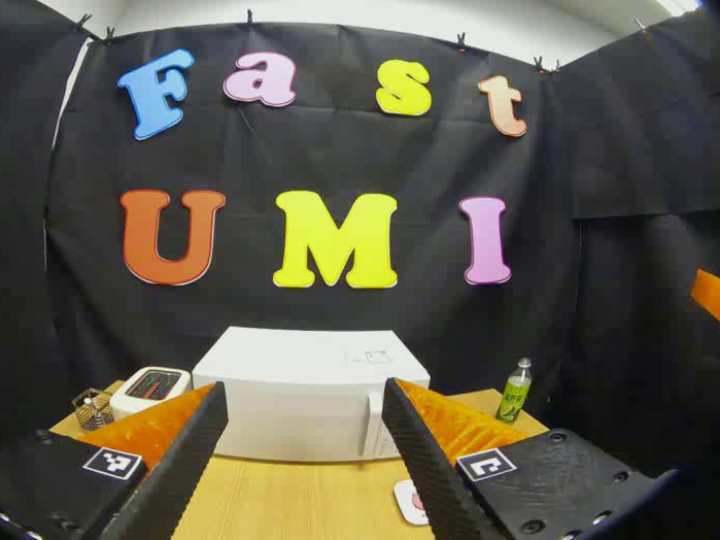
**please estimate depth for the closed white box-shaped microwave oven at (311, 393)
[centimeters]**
48.9 centimeters

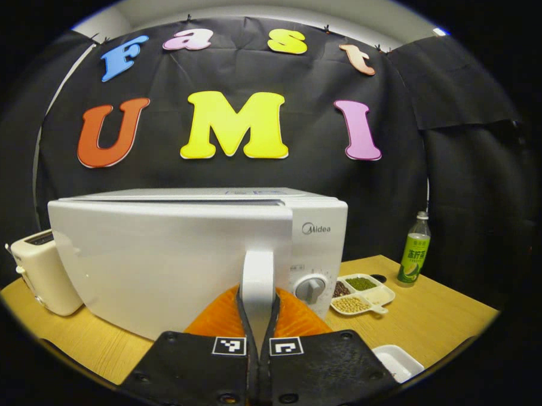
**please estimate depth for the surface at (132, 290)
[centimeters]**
12.5 centimeters

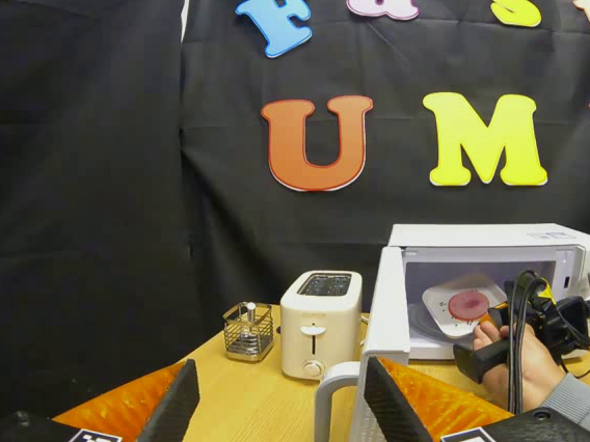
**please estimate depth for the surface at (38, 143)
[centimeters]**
57.6 centimeters

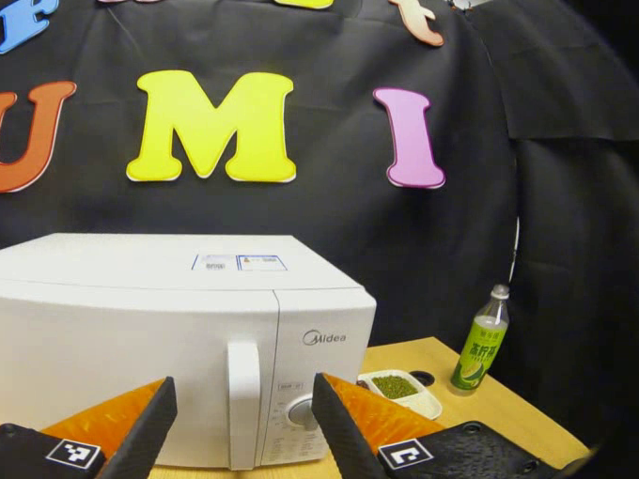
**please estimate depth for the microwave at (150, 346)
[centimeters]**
16.0 centimeters

